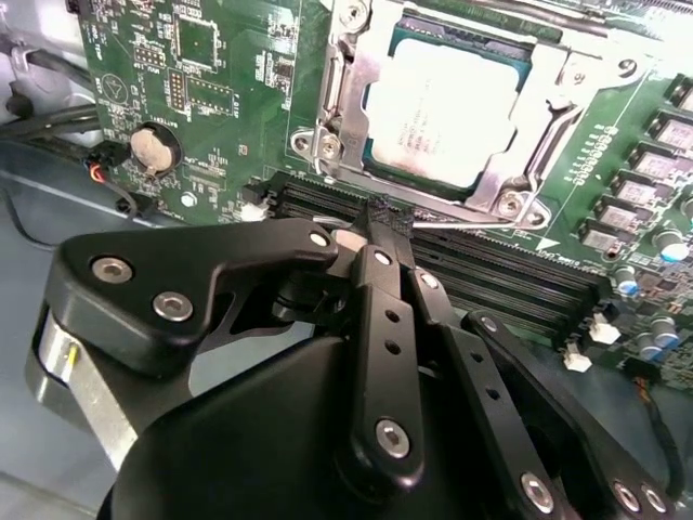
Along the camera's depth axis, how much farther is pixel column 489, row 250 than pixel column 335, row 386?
9.8 centimeters
